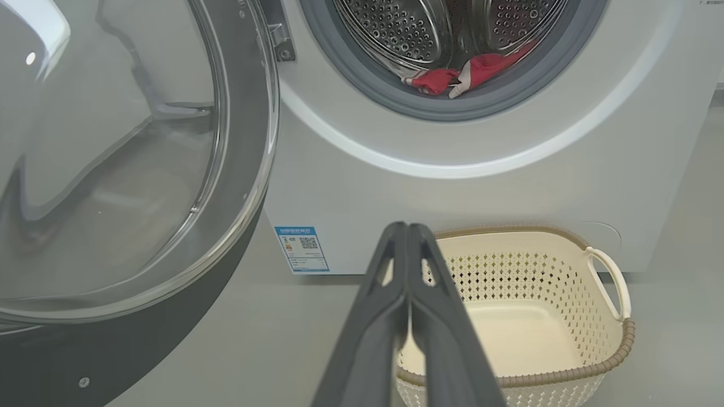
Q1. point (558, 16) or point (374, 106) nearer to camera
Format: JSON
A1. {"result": "point (558, 16)"}

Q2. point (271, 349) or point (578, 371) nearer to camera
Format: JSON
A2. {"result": "point (578, 371)"}

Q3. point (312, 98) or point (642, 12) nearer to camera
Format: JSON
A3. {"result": "point (642, 12)"}

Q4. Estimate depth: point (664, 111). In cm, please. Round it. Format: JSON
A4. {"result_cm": 40}

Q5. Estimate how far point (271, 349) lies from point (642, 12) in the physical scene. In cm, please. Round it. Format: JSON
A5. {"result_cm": 64}

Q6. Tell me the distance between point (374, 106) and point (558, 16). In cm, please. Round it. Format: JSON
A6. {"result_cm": 23}

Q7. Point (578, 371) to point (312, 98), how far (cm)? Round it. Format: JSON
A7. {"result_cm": 42}

